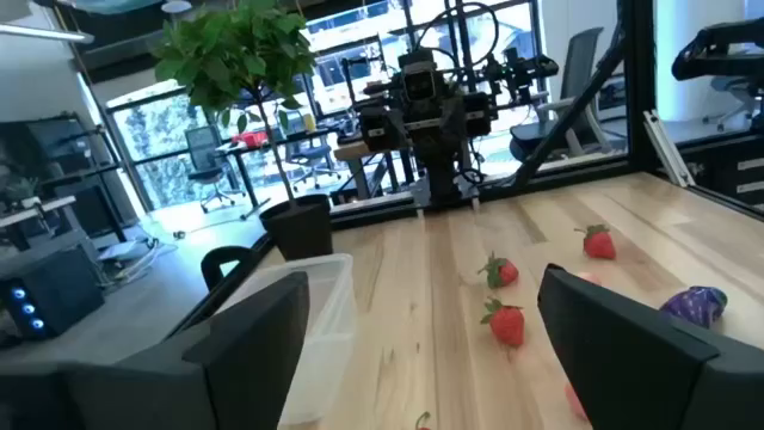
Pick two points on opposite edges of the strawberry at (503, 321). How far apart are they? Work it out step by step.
Physical span ≈ 3.2 cm
Opposite edges: (498, 338), (510, 305)
Span in the image = sqrt((510 - 498)^2 + (338 - 305)^2) = 35 px
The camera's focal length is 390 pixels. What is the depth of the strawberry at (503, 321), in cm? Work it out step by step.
Depth = focal length * physical span / span in the image = 390 * 3.2 / 35 = 35.7 cm
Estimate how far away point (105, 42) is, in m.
4.184
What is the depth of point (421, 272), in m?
0.534
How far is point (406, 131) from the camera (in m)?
0.571
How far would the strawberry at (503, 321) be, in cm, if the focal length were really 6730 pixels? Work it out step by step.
Depth = focal length * physical span / span in the image = 6730 * 3.2 / 35 = 615.3 cm
